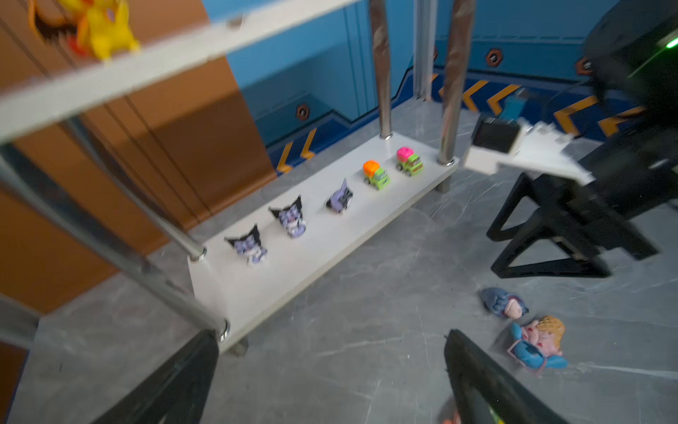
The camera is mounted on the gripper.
What is the projected distance from the fingertips to the chrome leg near (168, 225) along the approach direction (millimeters)? Reply in plain English. Answer: Approx. 252 mm.
By how much, and which way, is the chrome leg near (168, 225) off to the side of the gripper (millimeters)? Reply in plain English. Answer: 251 mm to the left, roughly.
